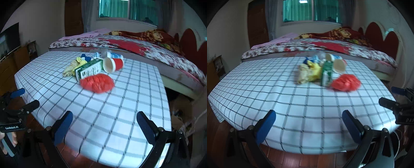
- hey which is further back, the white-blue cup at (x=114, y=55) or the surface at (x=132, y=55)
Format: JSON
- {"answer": "surface at (x=132, y=55)"}
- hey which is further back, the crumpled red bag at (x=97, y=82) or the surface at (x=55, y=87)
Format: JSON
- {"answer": "surface at (x=55, y=87)"}
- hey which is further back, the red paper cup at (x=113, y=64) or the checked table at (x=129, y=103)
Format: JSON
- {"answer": "red paper cup"}
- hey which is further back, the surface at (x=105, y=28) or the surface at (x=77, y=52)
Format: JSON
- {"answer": "surface at (x=105, y=28)"}
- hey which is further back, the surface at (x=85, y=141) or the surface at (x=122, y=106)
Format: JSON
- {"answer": "surface at (x=122, y=106)"}
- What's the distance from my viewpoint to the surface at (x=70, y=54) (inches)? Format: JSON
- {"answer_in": 21.8}
